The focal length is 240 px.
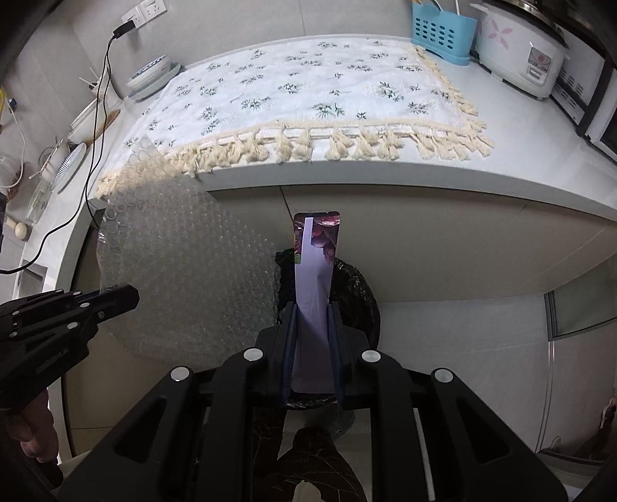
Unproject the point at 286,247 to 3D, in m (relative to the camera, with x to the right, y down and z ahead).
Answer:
(-0.056, -0.009, 0.484)

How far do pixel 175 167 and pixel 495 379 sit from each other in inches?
52.34

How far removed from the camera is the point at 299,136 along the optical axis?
245 millimetres

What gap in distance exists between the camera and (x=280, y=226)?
1.345ft

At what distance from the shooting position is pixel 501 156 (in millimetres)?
215

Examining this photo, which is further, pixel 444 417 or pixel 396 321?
pixel 396 321

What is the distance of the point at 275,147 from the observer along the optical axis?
0.24 metres

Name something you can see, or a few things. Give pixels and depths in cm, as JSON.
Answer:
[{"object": "flat purple sachet", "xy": [314, 271], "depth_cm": 12.6}, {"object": "fringed floral cloth", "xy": [308, 97], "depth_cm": 28.3}]

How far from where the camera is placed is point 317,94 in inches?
11.17

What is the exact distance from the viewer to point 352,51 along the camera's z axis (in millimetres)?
361

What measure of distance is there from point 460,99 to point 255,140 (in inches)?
12.41

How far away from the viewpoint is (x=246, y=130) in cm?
26.0

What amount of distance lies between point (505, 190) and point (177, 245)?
37.6 cm

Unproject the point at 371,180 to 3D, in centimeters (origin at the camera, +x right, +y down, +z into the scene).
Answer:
(6.5, -8.1, 25.6)

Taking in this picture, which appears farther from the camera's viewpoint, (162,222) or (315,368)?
(162,222)

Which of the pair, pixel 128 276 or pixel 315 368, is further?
pixel 128 276

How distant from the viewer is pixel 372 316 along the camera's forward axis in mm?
364

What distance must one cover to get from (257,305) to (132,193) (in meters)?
0.18
